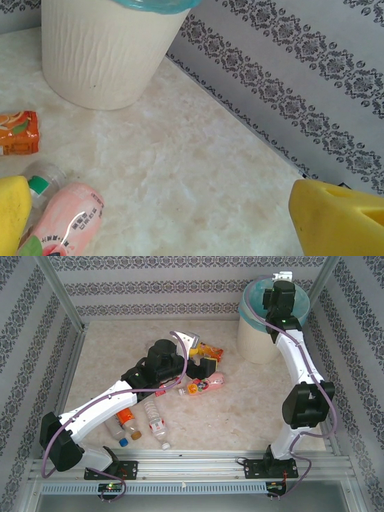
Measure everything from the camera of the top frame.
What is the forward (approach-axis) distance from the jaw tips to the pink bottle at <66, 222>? Around 0.143 m to go.
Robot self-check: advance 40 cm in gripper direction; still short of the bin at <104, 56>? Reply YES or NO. NO
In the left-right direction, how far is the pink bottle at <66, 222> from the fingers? Around 0.107 m to the left.
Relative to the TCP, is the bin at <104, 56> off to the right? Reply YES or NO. NO
